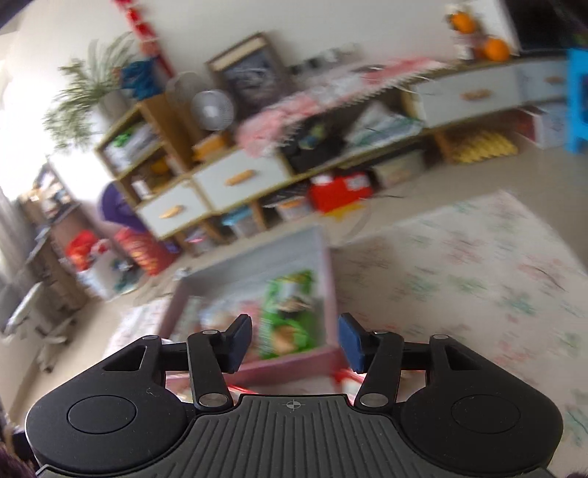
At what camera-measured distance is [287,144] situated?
0.950m

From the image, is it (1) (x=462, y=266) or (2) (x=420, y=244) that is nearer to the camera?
(1) (x=462, y=266)

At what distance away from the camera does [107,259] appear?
1.526 meters

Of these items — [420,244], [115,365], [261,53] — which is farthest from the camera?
[261,53]

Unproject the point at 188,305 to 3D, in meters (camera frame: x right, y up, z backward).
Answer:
(-0.157, -0.075, -0.380)

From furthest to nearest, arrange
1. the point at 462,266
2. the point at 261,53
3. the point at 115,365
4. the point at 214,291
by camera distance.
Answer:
the point at 261,53 > the point at 214,291 > the point at 462,266 > the point at 115,365

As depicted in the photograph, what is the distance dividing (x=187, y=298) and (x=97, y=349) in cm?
134.8

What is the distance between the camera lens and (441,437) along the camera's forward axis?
40 millimetres

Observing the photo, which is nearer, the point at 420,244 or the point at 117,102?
the point at 420,244

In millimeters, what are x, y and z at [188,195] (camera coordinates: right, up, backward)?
(-467, 258, -1125)

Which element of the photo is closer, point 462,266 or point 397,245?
point 462,266

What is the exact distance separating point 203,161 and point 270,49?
1.876 ft

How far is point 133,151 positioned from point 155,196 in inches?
9.51

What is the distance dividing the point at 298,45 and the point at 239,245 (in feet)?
3.129

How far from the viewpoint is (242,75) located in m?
1.002

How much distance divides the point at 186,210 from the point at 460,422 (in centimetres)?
127.5

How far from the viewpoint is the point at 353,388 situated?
0.217 m

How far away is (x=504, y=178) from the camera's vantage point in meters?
0.756

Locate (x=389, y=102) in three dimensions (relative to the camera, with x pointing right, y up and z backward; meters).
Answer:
(0.365, 0.583, -0.902)

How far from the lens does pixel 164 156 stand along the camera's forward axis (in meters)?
1.172

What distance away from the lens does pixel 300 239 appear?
14.94 inches

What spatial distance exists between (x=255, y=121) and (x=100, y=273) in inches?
55.08

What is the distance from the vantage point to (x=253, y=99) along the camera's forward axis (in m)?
1.074
